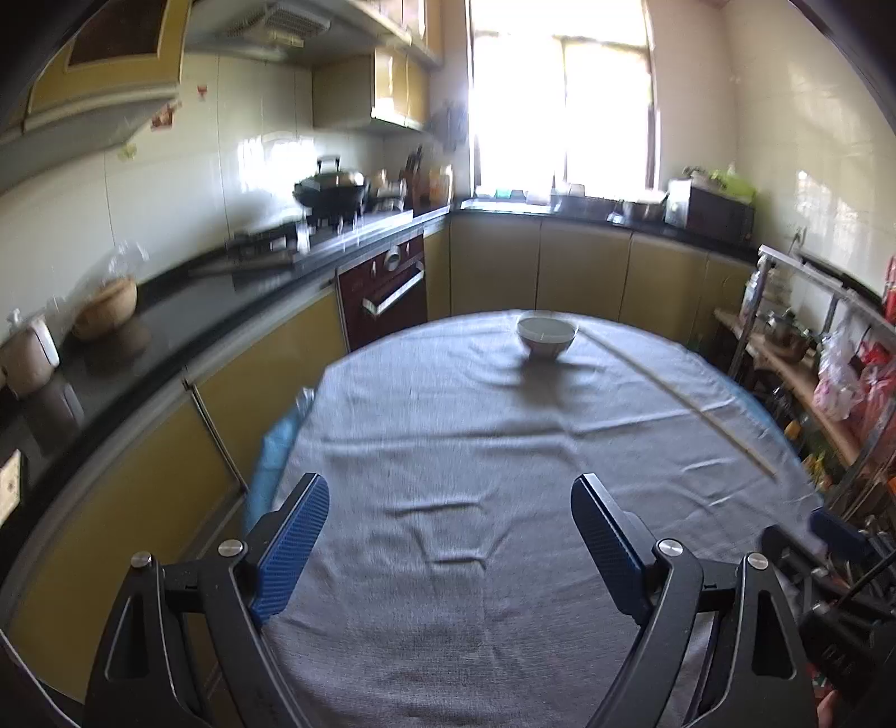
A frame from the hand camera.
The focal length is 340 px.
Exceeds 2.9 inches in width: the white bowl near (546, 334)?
yes

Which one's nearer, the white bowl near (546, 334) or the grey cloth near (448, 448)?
The grey cloth is closest.

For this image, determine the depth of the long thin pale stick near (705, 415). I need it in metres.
Maybe 0.466 metres.

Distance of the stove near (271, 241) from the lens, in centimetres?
The stove near (271, 241) sits about 78.7 centimetres away.

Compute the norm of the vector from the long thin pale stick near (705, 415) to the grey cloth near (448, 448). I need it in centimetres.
Just about 44.0 centimetres.

